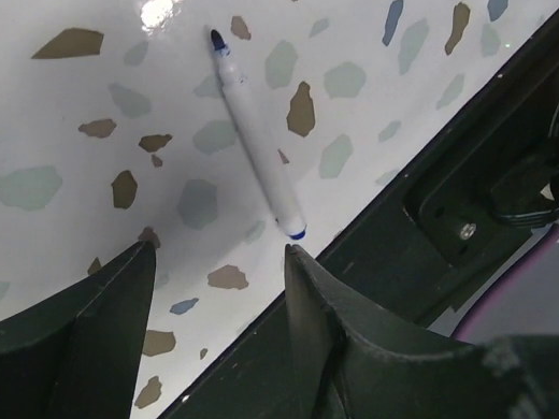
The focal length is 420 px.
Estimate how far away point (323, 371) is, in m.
0.083
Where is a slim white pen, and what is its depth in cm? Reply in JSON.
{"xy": [254, 133], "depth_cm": 14.7}
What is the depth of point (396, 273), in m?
0.216
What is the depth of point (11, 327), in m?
0.076
